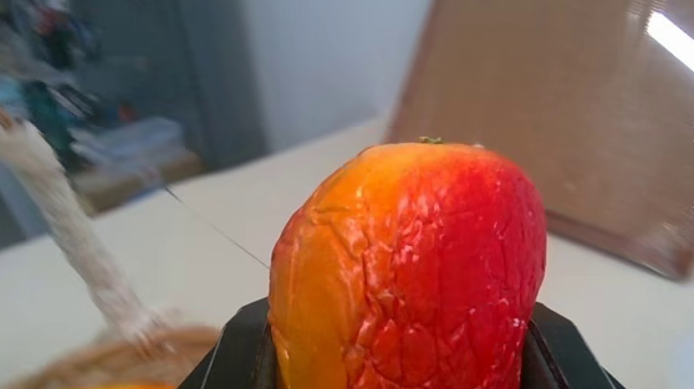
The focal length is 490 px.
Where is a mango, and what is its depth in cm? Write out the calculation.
Pixel: (407, 269)
Edge pixels: (277, 354), (520, 354)
Size in the image = 520 - 277 = 243 px
True size: about 3.4 cm
Distance from the camera = focal length * true size / size in the image = 490 * 3.4 / 243 = 6.9 cm
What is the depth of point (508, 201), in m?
0.070
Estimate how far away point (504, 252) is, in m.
0.069
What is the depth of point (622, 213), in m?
0.478
